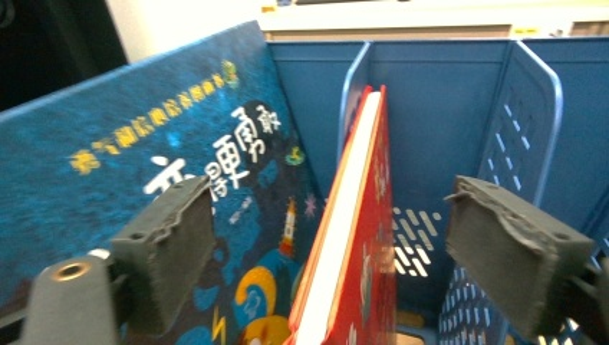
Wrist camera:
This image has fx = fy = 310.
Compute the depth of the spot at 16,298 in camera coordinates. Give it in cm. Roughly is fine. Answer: 9
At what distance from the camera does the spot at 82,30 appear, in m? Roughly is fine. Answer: 1.21
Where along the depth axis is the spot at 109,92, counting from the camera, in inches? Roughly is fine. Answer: 5
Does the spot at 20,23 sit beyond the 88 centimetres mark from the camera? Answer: yes
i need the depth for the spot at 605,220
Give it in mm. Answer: 209
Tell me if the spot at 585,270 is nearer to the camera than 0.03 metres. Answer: no
